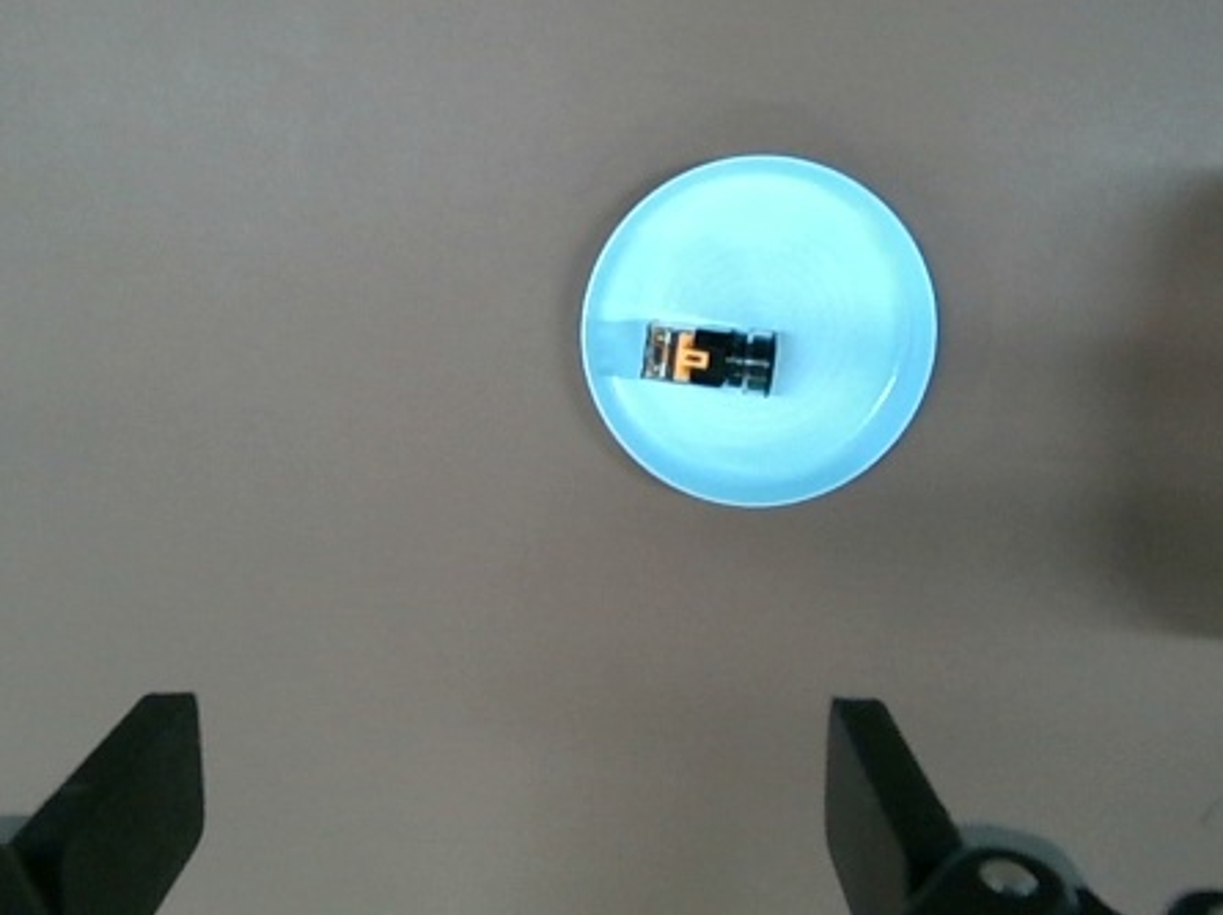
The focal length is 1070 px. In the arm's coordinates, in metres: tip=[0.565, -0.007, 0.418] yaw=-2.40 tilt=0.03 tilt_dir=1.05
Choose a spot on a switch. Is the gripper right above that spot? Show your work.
Switch: at (710, 358)
Where the gripper would land: (586, 392)
Gap right in the image ≈ 0.065 m
Gap up in the image ≈ 0.022 m
Image right, in the arm's axes = (cos(yaw), sin(yaw)) = (cos(-2.40), sin(-2.40)) = (-0.737, -0.675)
Image up, in the arm's axes = (-sin(yaw), cos(yaw)) = (0.675, -0.737)
Move = gap right × image right + gap up × image up = 0.065 × (-0.737, -0.675) + 0.022 × (0.675, -0.737) = (-0.033, -0.060) m
New position = tip + move = (0.565, -0.007) + (-0.033, -0.060) = (0.532, -0.067) m
Distance to move = √((-0.033)² + (-0.060)²) = 0.068 m
Lined up (within 0.02 m)? 0.068 ≥ 0.02, so no
